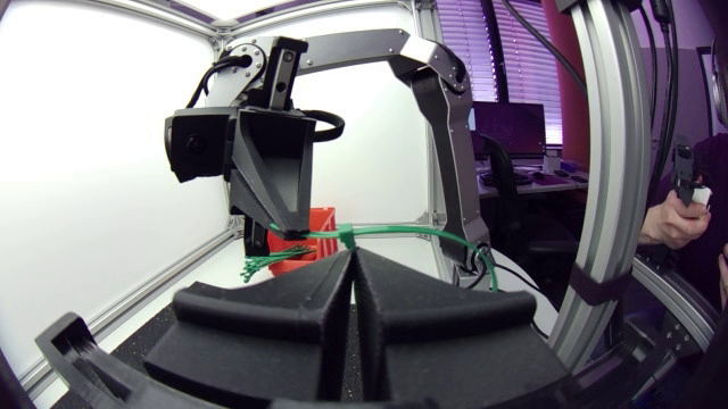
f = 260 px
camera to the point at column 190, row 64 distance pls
approximately 67.1 cm
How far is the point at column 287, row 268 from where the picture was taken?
approximately 54.0 cm
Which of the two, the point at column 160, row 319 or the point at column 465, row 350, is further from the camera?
the point at column 160, row 319
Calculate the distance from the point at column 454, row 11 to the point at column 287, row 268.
approximately 273.1 cm
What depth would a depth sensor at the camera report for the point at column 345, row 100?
approximately 77.7 cm
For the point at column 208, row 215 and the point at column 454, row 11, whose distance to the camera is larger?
the point at column 454, row 11
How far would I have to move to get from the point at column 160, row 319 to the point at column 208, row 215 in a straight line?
approximately 46.8 cm
